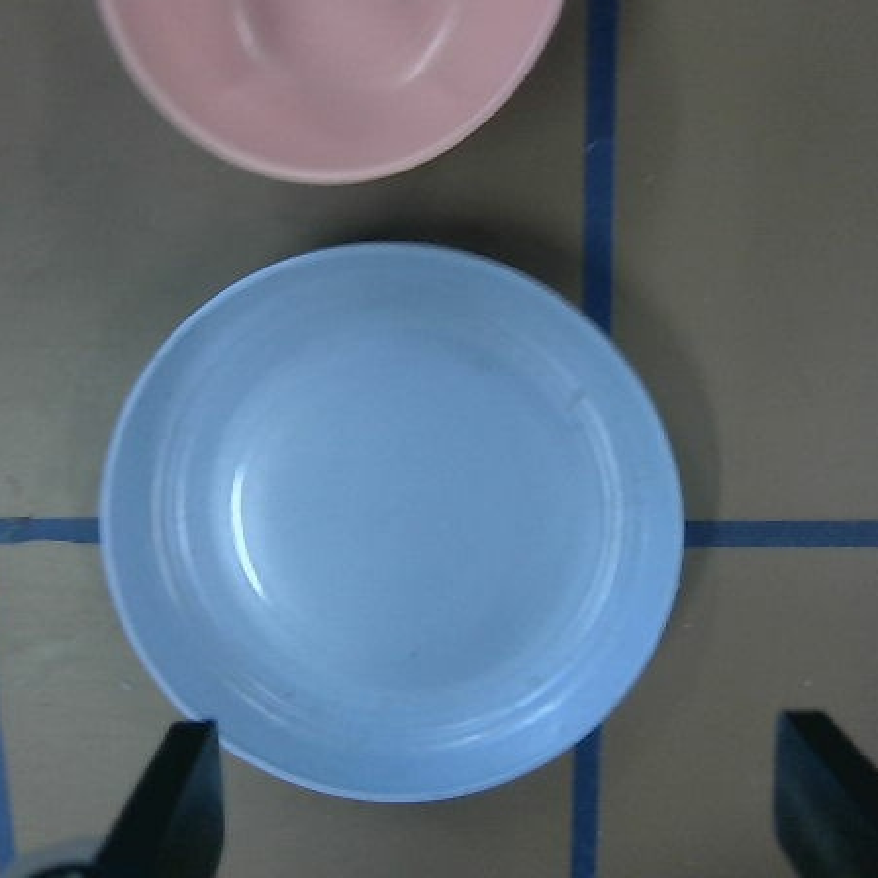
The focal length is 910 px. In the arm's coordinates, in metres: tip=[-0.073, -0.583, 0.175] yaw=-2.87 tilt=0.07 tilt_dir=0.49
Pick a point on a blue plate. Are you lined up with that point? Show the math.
Blue plate: at (392, 506)
Where the gripper would land: (494, 505)
Gap right in the picture ≈ -0.037 m
Gap up in the picture ≈ 0.000 m
Picture right, in the arm's axes = (cos(yaw), sin(yaw)) = (cos(-2.87), sin(-2.87)) = (-0.963, -0.268)
Picture up, in the arm's axes = (-sin(yaw), cos(yaw)) = (0.268, -0.963)
Move = gap right · picture right + gap up · picture up = -0.037 · (-0.963, -0.268) + 0.000 · (0.268, -0.963) = (0.036, 0.010) m
Goal = tip + move = (-0.073, -0.583) + (0.036, 0.010) = (-0.037, -0.573) m
Distance to move = √(0.036² + 0.010²) = 0.037 m
Lined up (within 0.02 m)? 0.037 ≥ 0.02, so no
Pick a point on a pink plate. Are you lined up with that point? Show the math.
Pink plate: at (318, 59)
Where the gripper would land: (494, 505)
Gap right in the picture ≈ -0.056 m
Gap up in the picture ≈ 0.156 m
Picture right, in the arm's axes = (cos(yaw), sin(yaw)) = (cos(-2.87), sin(-2.87)) = (-0.963, -0.268)
Picture up, in the arm's axes = (-sin(yaw), cos(yaw)) = (0.268, -0.963)
Move = gap right · picture right + gap up · picture up = -0.056 · (-0.963, -0.268) + 0.156 · (0.268, -0.963) = (0.096, -0.135) m
Goal = tip + move = (-0.073, -0.583) + (0.096, -0.135) = (0.023, -0.718) m
Distance to move = √(0.096² + (-0.135)²) = 0.166 m
Lined up (within 0.02 m)? 0.166 ≥ 0.02, so no
